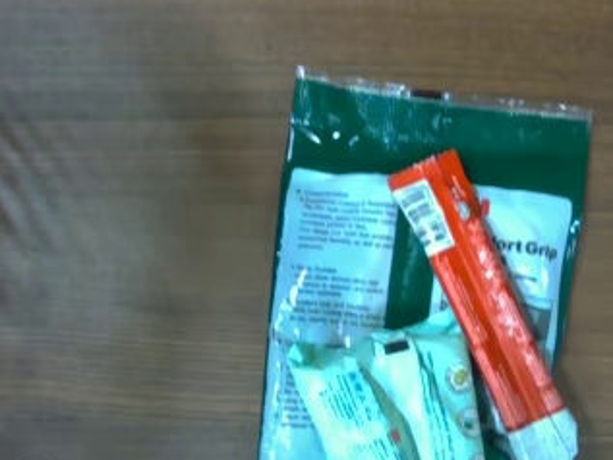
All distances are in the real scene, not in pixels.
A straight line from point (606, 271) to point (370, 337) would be 0.12 meters long.
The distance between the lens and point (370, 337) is 0.26 meters.
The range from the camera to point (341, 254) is 0.28 meters.
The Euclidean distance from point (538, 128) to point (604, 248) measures 0.07 meters.
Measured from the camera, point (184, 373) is 0.30 meters away.
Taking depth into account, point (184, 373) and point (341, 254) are 0.09 meters apart.
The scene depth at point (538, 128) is 0.28 meters.
